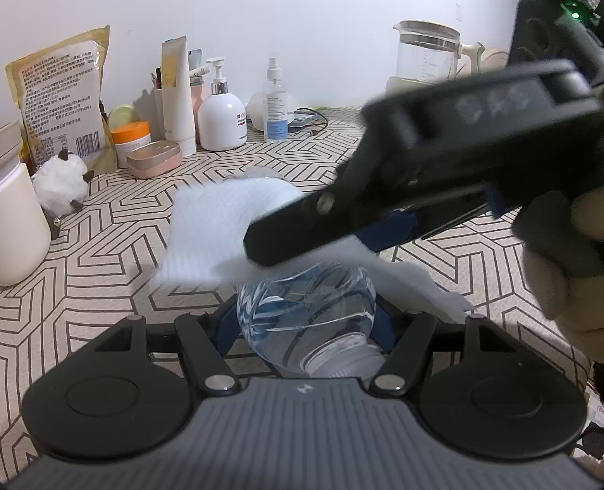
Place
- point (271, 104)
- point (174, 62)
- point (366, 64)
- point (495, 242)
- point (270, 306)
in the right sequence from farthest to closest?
1. point (366, 64)
2. point (271, 104)
3. point (174, 62)
4. point (495, 242)
5. point (270, 306)

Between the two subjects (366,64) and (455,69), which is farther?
(366,64)

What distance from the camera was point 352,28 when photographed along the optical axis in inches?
21.65

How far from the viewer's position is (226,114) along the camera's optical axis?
382 millimetres

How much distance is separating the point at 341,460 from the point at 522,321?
0.19 meters

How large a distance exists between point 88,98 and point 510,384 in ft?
1.59

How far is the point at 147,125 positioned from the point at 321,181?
29.0 centimetres

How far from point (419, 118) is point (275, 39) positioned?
0.61 m

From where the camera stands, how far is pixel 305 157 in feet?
1.27

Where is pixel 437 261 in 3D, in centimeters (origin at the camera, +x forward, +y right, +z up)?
(21.5, 10.9, -1.4)

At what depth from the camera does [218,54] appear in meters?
0.47

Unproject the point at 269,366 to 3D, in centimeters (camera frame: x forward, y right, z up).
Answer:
(14.3, -1.7, -6.5)

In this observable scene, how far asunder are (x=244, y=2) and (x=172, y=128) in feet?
1.08

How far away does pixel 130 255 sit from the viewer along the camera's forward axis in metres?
0.21

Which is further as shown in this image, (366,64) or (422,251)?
(366,64)

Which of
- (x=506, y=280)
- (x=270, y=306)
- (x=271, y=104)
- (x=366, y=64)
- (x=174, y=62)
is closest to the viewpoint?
(x=270, y=306)

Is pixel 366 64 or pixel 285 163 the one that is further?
pixel 366 64

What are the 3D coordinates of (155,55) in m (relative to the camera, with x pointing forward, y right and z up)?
(0.400, -0.274, 0.349)

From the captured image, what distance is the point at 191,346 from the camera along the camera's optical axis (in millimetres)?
75

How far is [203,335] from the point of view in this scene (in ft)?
0.27

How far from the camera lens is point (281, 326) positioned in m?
0.12

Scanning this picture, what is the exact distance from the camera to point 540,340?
0.14m
